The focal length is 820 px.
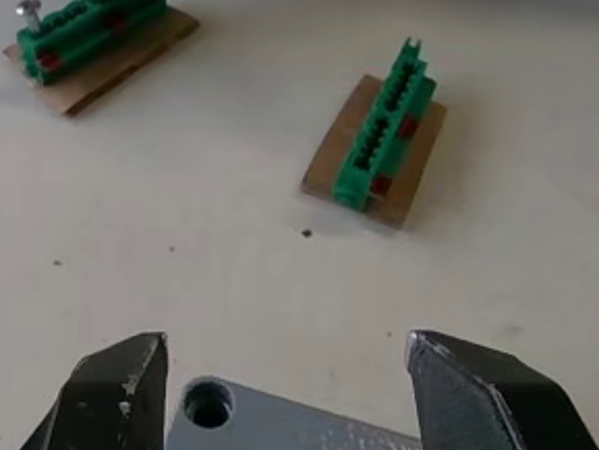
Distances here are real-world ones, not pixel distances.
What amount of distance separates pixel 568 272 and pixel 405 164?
4.9cm

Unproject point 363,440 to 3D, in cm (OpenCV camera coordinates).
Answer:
(1.0, 3.3, 12.4)

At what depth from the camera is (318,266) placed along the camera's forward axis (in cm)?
20.6

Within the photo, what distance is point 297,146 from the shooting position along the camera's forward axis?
0.227 meters

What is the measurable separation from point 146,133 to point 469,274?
0.093 meters

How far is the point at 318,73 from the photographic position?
0.243m

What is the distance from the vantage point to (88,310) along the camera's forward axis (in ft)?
0.627

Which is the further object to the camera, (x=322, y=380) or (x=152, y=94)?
(x=152, y=94)

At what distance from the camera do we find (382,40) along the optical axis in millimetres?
253

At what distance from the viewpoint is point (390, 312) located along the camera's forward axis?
0.658 feet

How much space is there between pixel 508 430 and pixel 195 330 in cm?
12.6

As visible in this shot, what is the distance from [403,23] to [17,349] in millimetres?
152

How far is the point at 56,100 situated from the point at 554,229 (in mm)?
138

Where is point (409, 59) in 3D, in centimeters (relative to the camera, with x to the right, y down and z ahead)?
(2.8, -4.3, 22.3)

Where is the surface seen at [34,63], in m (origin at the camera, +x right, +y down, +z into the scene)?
(-0.072, -0.044, 0.220)

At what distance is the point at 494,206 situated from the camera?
0.222 metres

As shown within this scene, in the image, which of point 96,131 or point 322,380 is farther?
point 96,131

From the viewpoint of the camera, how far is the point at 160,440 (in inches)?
3.46

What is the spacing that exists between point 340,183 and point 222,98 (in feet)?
0.161

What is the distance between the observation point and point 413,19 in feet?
0.851
